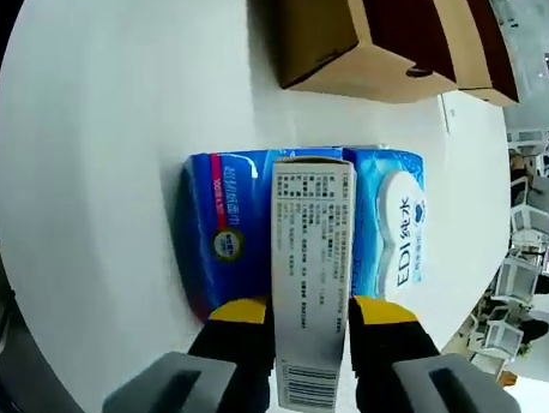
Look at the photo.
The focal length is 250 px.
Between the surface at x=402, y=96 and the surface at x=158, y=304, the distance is 30 cm.
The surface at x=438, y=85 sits 19 cm from the camera.
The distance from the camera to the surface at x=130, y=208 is 16 cm.
